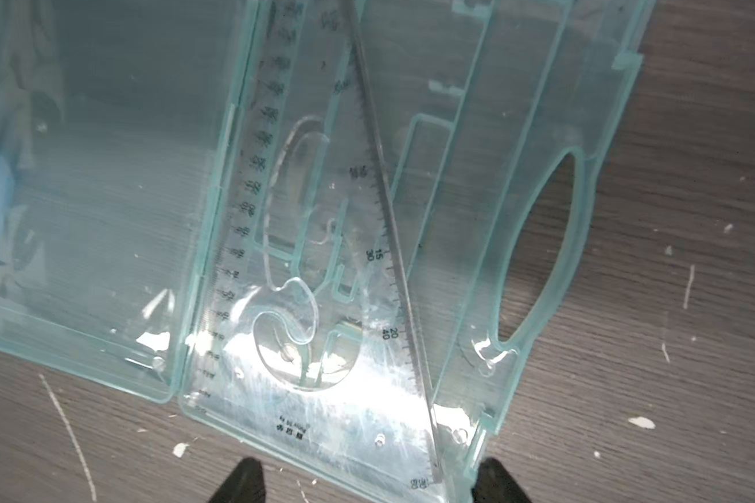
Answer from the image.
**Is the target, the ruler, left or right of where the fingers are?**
Left.

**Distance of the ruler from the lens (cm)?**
About 18.5 centimetres.

